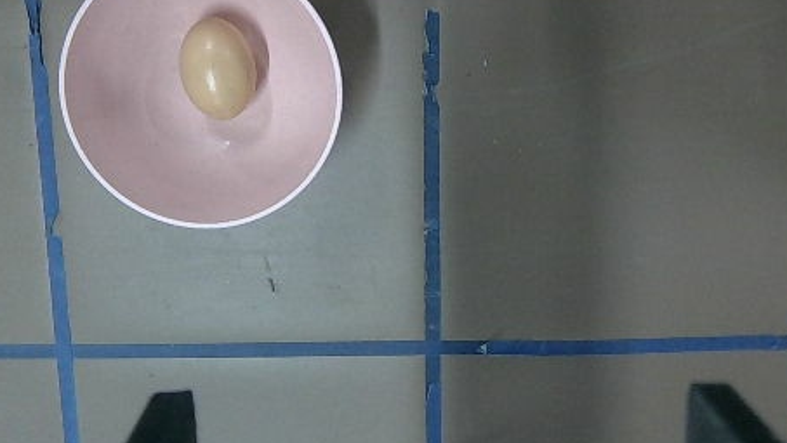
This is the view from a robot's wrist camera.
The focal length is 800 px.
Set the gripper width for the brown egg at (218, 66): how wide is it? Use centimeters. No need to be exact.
About 4 centimeters.
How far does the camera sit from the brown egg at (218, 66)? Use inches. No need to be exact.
About 18 inches.
